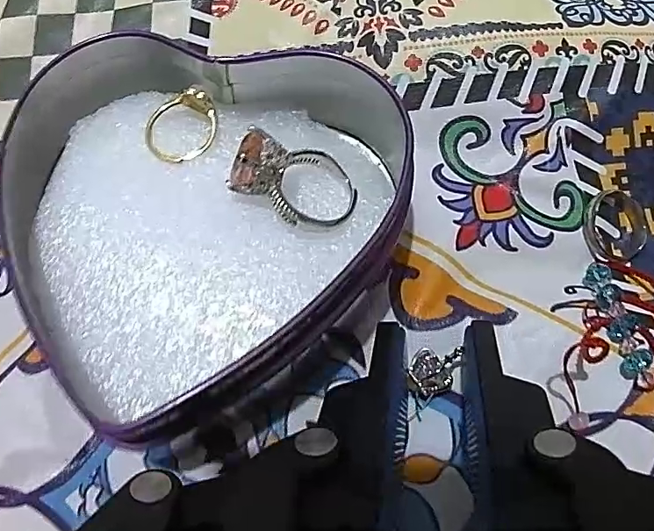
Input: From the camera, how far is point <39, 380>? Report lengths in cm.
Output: 11.7 cm.
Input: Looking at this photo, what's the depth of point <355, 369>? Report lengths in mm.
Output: It's roughly 125 mm from the lens.
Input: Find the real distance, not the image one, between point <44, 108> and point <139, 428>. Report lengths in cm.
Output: Close to 8.2 cm.
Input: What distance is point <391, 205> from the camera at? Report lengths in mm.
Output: Point <391, 205> sits about 110 mm away.
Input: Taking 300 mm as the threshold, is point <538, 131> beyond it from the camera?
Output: No.
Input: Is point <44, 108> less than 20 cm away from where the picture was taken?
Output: Yes.
